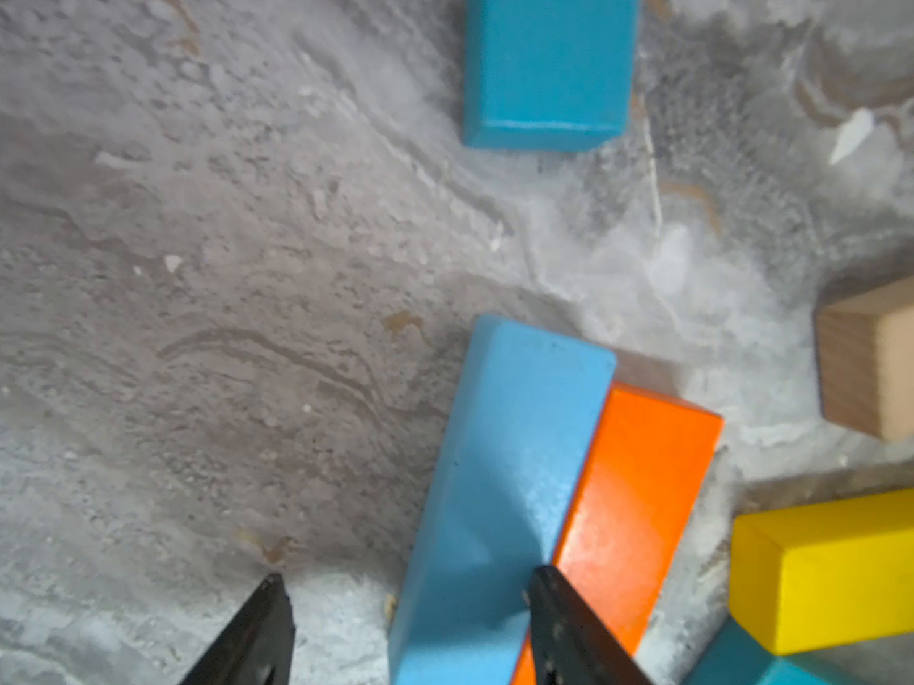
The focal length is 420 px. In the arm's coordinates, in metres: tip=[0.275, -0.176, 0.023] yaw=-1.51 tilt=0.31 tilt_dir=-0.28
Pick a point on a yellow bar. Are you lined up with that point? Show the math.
Yellow bar: pixel (900, 562)
Where the gripper would land: (410, 586)
Gap right in the image ≈ 0.124 m
Gap up in the image ≈ -0.001 m
Image right, in the arm's axes = (cos(yaw), sin(yaw)) = (cos(-1.51), sin(-1.51)) = (0.061, -0.998)
Image up, in the arm's axes = (-sin(yaw), cos(yaw)) = (0.998, 0.061)
Move = gap right · image right + gap up · image up = 0.124 · (0.061, -0.998) + (-0.001) · (0.998, 0.061) = (0.007, -0.124) m
Goal = tip + move = (0.275, -0.176) + (0.007, -0.124) = (0.282, -0.300) m
Distance to move = √(0.007² + (-0.124)²) = 0.124 m
Lined up (within 0.02 m)? 0.124 ≥ 0.02, so no
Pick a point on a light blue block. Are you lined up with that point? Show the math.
Light blue block: pixel (740, 680)
Where the gripper would land: (410, 586)
Gap right in the image ≈ 0.090 m
Gap up in the image ≈ -0.035 m
Image right, in the arm's axes = (cos(yaw), sin(yaw)) = (cos(-1.51), sin(-1.51)) = (0.061, -0.998)
Image up, in the arm's axes = (-sin(yaw), cos(yaw)) = (0.998, 0.061)
Move = gap right · image right + gap up · image up = 0.090 · (0.061, -0.998) + (-0.035) · (0.998, 0.061) = (-0.029, -0.092) m
Goal = tip + move = (0.275, -0.176) + (-0.029, -0.092) = (0.246, -0.268) m
Distance to move = √((-0.029)² + (-0.092)²) = 0.096 m
Lined up (within 0.02 m)? 0.096 ≥ 0.02, so no
